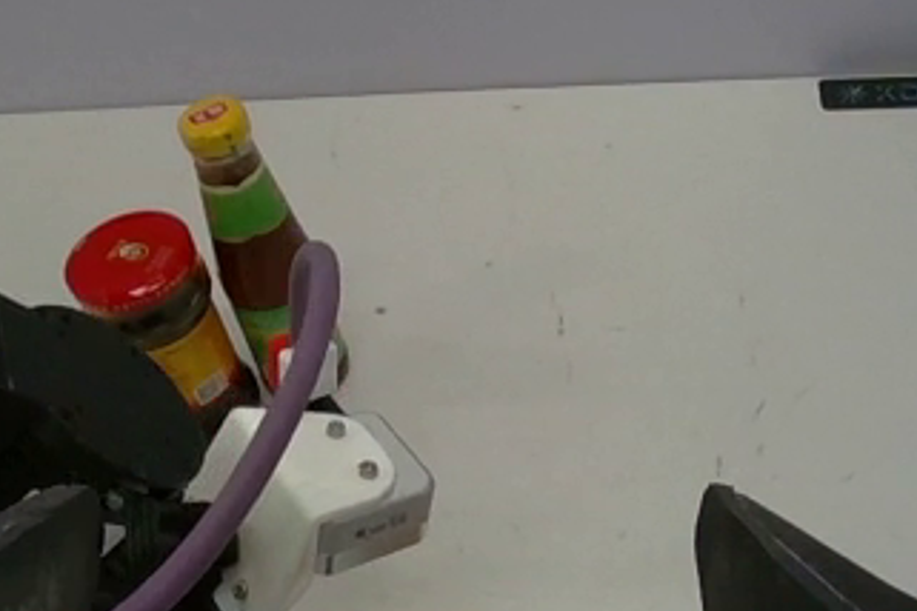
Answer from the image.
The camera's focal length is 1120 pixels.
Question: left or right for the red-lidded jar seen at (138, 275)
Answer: Left

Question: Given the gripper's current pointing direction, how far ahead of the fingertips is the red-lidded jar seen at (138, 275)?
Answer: 30.3 cm

